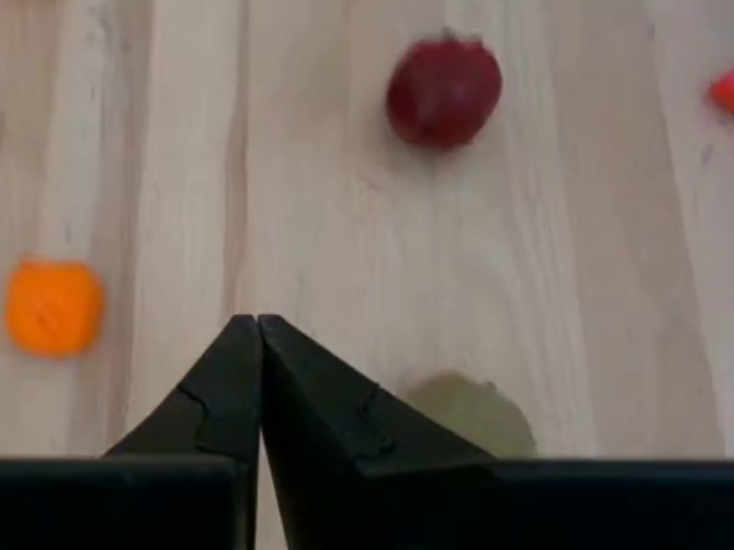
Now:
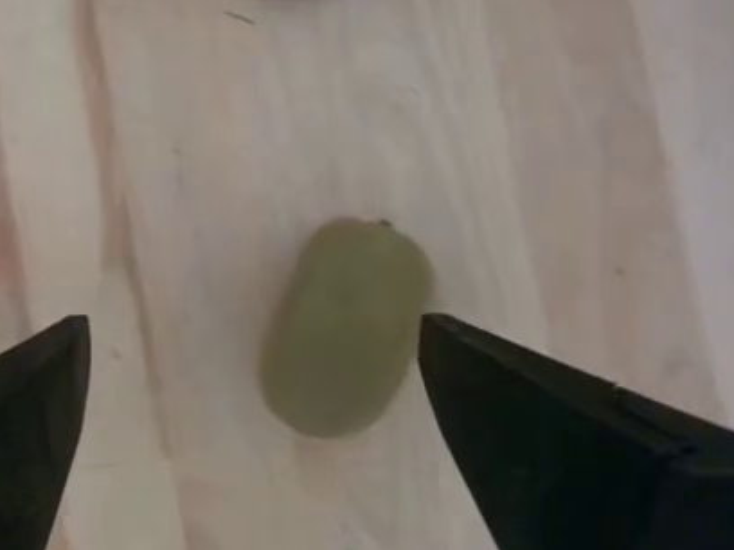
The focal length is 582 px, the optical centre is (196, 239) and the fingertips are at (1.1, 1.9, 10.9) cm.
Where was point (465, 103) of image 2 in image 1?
[549, 294]
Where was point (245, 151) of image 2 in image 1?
[359, 293]
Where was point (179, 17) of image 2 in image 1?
[318, 170]
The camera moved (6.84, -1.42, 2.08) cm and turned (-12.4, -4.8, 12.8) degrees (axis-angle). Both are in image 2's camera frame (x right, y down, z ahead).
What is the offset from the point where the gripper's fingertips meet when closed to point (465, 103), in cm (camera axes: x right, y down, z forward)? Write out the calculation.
Match in image 1: (549, 294)
Lens distortion: small
Corrected for the turn = (549, 294) rotated by (12.4, 4.8, -12.8) degrees = (616, 76)
Parallax in x = 616 - 465 = 151 px
Pixels from centre = 616 - 196 = 420 px
Depth = (focal length × move right - pixels from centre × move ahead) / parallax = (582 × 6.84 - 420 × 2.08) / 151 = (3980.88 - 873.6) / 151 = 3107.28 / 151 = 20.6 cm
Right of the camera = (x - centre x) × depth / focal length = (465 - 196) × 20.6 / 582 = 9.5 cm
Down from the camera = (y - centre y) × depth / focal length = (103 - 239) × 20.6 / 582 = -4.8 cm
Offset = (right, down, depth) - fingertips = (9.5, -4.8, 20.6) - (1.1, 1.9, 10.9) = (8.4, -6.7, 9.7) cm
Between the fingers? no
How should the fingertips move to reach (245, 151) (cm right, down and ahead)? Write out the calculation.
Match in image 1: (359, 293)
Lens distortion: small
Corrected for the turn = (359, 293) rotated by (12.4, 4.8, -12.8) degrees = (409, 123)
Parallax in x = 409 - 245 = 164 px
Pixels from centre = 409 - 196 = 213 px
Depth = (focal length × move right - pixels from centre × move ahead) / parallax = (582 × 6.84 - 213 × 2.08) / 164 = (3980.88 - 443.04) / 164 = 3537.84 / 164 = 21.6 cm
Right of the camera = (x - centre x) × depth / focal length = (245 - 196) × 21.6 / 582 = 1.8 cm
Down from the camera = (y - centre y) × depth / focal length = (151 - 239) × 21.6 / 582 = -3.3 cm
Offset = (right, down, depth) - fingertips = (1.8, -3.3, 21.6) - (1.1, 1.9, 10.9) = (0.7, -5.2, 10.7) cm
Between the fingers? no
